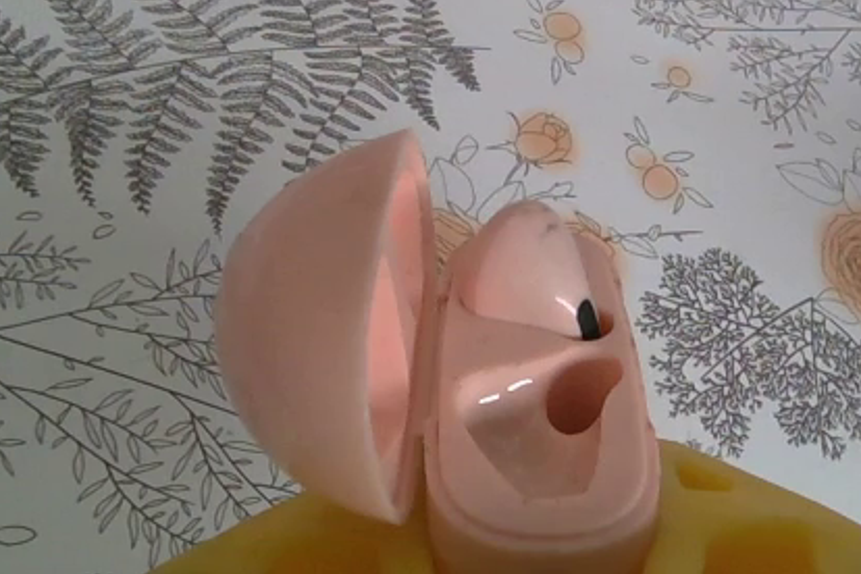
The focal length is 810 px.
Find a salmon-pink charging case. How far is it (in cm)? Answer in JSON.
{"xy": [377, 369], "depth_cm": 6.3}
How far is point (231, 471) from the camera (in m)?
0.183
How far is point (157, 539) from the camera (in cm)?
17.3
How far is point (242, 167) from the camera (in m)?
0.215
